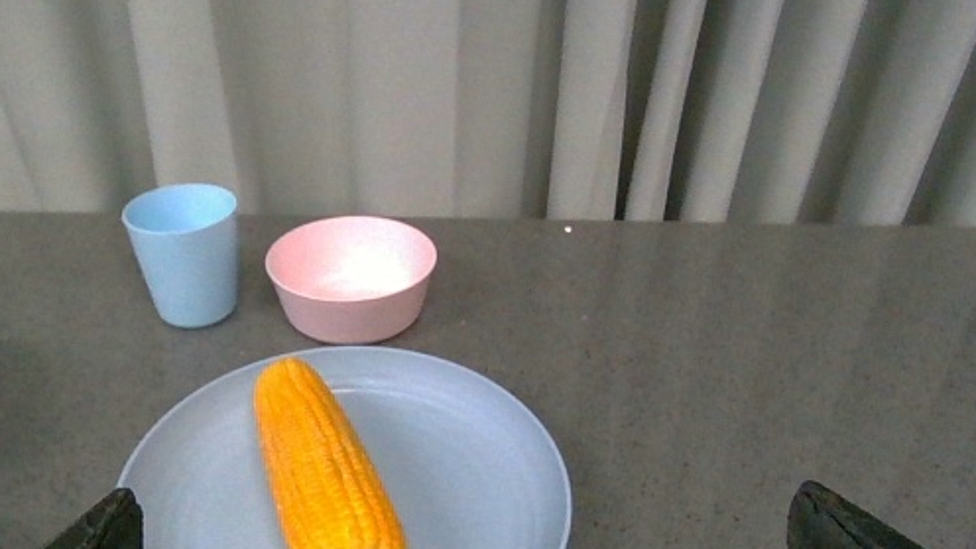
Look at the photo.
Move the jaws to point at the corn: how far each way in centimetres?
3.5 cm to the left and 17.6 cm down
In the direction the gripper is pointing, how far off is the plate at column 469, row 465 in centimetres?
roughly 26.2 cm
Side of the plate with respect to the end effector: left or right?
right
depth of the corn
(in centimetres)
roughly 34.7 cm
